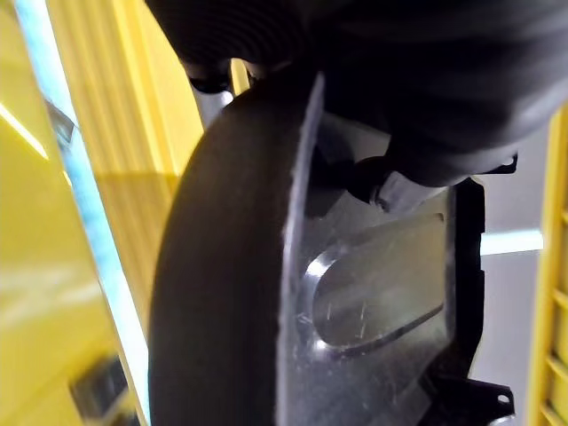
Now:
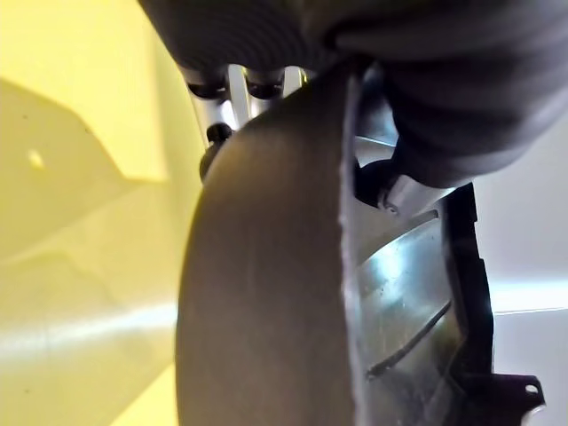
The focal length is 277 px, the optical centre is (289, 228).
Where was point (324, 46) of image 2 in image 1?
on the gripper
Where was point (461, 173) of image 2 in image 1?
on the gripper
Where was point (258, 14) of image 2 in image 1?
on the gripper
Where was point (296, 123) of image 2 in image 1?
on the gripper
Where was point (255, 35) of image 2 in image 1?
on the gripper
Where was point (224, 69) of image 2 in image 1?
on the gripper
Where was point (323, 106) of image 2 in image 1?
on the gripper
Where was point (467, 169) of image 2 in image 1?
on the gripper
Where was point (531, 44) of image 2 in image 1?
on the gripper
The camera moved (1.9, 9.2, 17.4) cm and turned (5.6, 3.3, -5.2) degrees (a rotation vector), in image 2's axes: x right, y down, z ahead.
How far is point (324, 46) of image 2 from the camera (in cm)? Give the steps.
Same point in image 1: it moves with the camera, so can't triangulate
Estimated depth ≈ 6.2 cm
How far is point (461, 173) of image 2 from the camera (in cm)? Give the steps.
Same point in image 1: it moves with the camera, so can't triangulate
Estimated depth ≈ 7.5 cm
